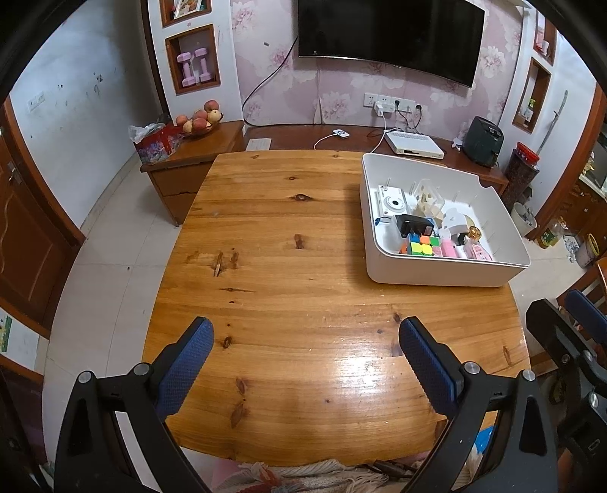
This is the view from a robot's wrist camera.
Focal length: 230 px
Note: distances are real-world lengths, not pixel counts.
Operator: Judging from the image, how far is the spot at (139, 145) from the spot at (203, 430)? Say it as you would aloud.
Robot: one thousand one hundred twenty millimetres
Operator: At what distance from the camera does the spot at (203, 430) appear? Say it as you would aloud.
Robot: two hundred thirteen millimetres
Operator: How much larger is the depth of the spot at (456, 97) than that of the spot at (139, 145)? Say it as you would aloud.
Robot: two hundred fourteen millimetres
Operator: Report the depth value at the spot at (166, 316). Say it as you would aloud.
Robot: three hundred four millimetres
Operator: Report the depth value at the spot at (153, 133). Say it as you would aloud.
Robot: seven hundred eighty-five millimetres
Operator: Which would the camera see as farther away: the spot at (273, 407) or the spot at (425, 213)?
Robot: the spot at (425, 213)
